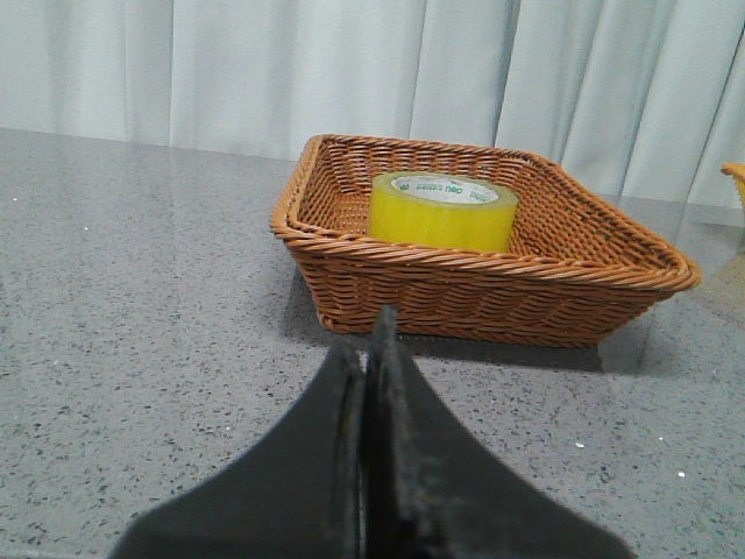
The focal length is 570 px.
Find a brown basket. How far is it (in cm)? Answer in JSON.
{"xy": [583, 270], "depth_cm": 29.7}
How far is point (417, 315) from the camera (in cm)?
32.7
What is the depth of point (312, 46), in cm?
72.6
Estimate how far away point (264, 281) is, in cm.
39.9
